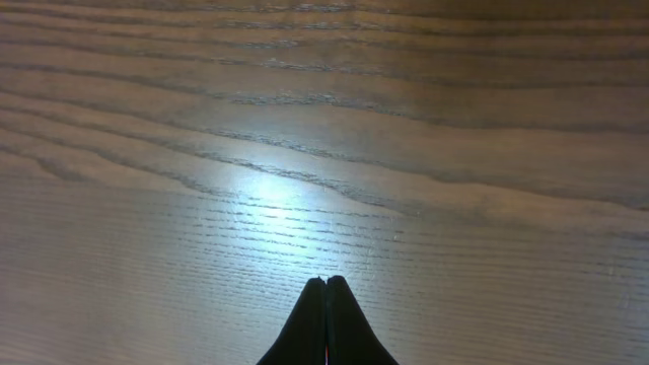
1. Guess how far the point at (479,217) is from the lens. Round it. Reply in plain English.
The camera is 15 centimetres from the point at (479,217).
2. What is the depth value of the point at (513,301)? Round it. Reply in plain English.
The depth is 17 centimetres.
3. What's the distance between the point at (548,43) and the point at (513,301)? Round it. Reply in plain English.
About 12 centimetres, straight-line.
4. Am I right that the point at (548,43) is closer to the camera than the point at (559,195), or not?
yes
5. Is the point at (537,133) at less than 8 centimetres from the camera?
no
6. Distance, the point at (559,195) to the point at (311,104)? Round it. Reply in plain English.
About 12 centimetres, straight-line.
